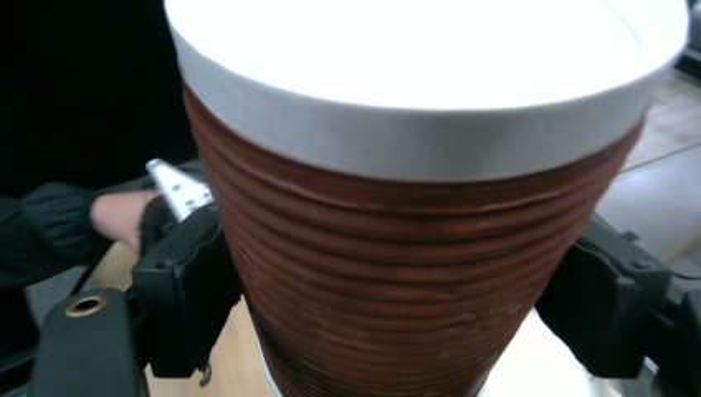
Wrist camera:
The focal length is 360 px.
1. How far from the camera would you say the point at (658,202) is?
Roughly 5.6 feet.
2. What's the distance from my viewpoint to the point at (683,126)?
Roughly 6.9 feet.
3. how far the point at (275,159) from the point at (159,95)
Roughly 2.7 feet.
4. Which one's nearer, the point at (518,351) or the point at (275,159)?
The point at (275,159).
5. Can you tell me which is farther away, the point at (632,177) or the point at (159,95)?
The point at (632,177).
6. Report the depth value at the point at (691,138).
Roughly 6.7 feet.
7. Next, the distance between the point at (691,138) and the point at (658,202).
Roughly 2.2 feet.
